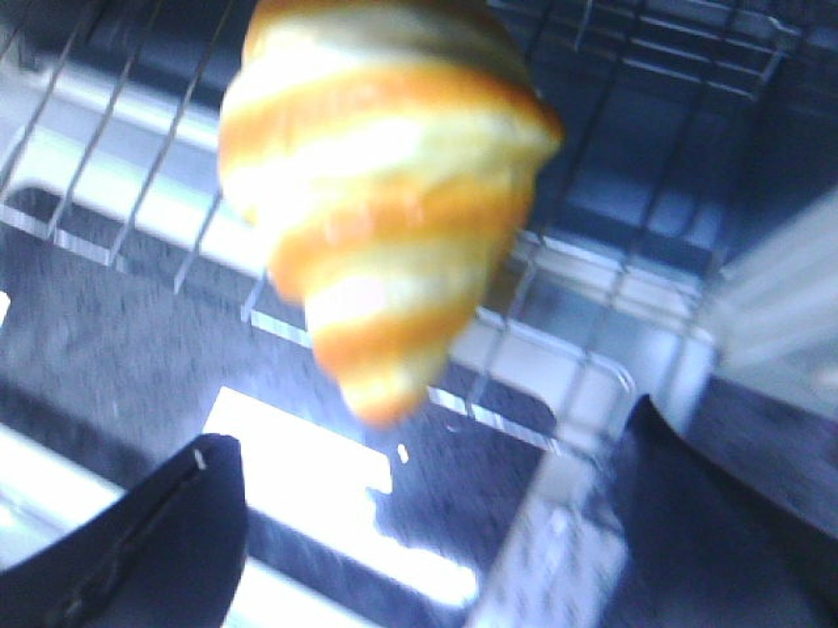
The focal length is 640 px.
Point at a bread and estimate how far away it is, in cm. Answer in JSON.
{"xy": [388, 138], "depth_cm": 13.5}
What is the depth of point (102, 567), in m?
0.07
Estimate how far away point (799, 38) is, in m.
0.23
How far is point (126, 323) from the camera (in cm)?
26.7
